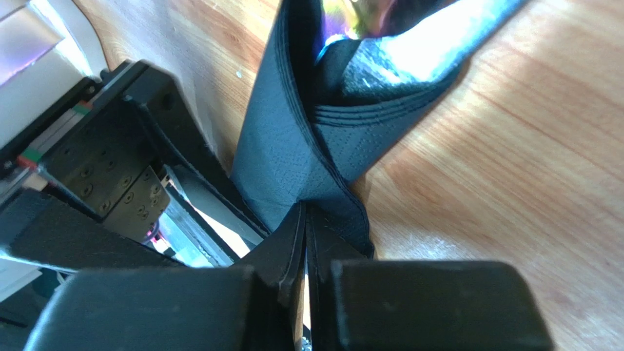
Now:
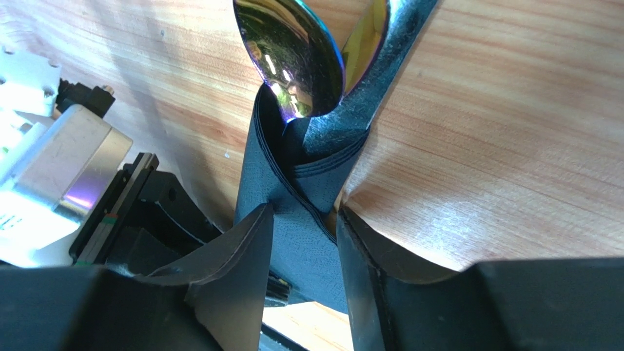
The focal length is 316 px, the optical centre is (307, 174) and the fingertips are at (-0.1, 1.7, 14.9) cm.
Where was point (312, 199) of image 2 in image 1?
[334, 157]
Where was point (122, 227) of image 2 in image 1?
[92, 121]
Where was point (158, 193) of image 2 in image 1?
[148, 95]
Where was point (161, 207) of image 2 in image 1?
[148, 112]
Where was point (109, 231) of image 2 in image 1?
[76, 121]
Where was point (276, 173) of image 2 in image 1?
[293, 110]
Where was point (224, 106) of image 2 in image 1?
[245, 1]
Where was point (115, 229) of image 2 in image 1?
[84, 121]
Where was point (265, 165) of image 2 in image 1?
[279, 96]
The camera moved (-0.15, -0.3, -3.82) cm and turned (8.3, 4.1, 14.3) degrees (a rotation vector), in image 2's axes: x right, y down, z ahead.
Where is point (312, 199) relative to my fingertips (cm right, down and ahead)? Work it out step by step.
Same point in image 1: (334, 157)
Lens distortion: small
Corrected for the turn = (334, 157) rotated by (-8.3, -4.1, -14.3) degrees = (312, 199)
Disparity in x = 312 - 312 = 0 px, too small to triangulate
Depth ≈ 14.1 cm
Right of the camera = (x - centre x) × depth / focal length = (312 - 307) × 14.1 / 316 = 0.2 cm
Down from the camera = (y - centre y) × depth / focal length = (199 - 174) × 14.1 / 316 = 1.1 cm
Offset = (right, down, depth) - fingertips = (0.2, 1.1, 14.1) - (-0.1, 1.7, 14.9) = (0.3, -0.6, -0.8) cm
Between the fingers? maybe
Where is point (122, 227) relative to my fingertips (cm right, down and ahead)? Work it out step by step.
Same point in image 1: (92, 121)
Lens distortion: small
Corrected for the turn = (92, 121) rotated by (-8.3, -4.1, -14.3) degrees = (57, 225)
Disparity in x = 57 - 122 = -65 px
Pixels from centre = 57 - 307 = -250 px
Depth = (focal length × move right - pixels from centre × move ahead) / disparity = (316 × (-0.15) - (-250) × (-3.82)) / (-65) = (-47.4 - 955) / (-65) = -1002.4 / (-65) = 15.4 cm
Right of the camera ≈ -9.2 cm
Down from the camera ≈ 2.6 cm
Offset = (right, down, depth) - fingertips = (-9.2, 2.6, 15.4) - (-0.1, 1.7, 14.9) = (-9.1, 0.9, 0.5) cm
Between the fingers? no
